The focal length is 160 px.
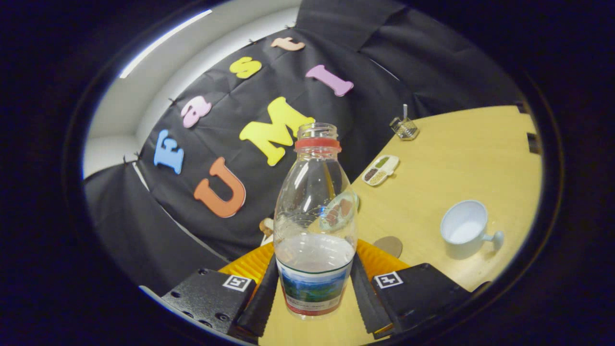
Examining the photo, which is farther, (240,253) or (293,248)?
(240,253)

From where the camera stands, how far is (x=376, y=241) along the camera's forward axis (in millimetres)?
363

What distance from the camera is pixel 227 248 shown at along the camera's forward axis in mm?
777

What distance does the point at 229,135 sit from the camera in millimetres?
760

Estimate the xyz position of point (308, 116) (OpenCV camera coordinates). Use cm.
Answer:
(-2.0, -39.5, 79.9)

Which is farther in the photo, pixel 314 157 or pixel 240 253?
pixel 240 253

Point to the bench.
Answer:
(456, 159)

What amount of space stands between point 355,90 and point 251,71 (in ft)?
2.306

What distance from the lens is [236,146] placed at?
0.767 metres

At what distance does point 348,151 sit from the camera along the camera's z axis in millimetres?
827

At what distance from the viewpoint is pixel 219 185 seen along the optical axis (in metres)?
0.763

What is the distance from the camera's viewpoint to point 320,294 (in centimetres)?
7.9

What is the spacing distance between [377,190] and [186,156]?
107.2 centimetres

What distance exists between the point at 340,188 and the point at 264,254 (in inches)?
3.22

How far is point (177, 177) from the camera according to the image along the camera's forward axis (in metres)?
0.730

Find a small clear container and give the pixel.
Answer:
(404, 127)

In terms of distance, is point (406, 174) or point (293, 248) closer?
point (293, 248)

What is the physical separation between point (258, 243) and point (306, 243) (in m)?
0.863

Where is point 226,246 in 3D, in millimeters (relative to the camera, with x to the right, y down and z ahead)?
(-524, 470, 776)
